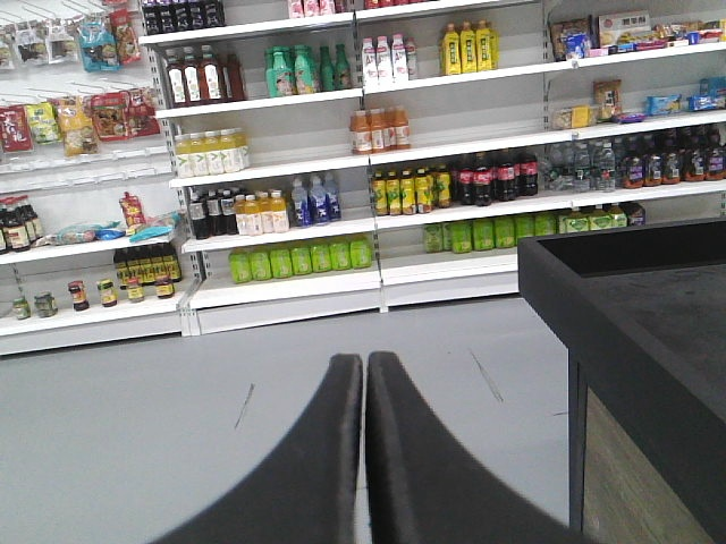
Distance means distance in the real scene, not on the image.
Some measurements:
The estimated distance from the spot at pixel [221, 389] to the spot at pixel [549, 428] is 45.0in.
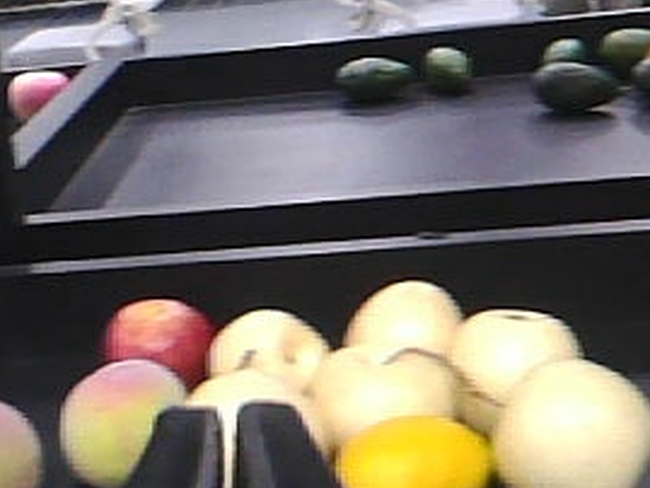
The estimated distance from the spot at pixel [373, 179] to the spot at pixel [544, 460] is 25.4in.
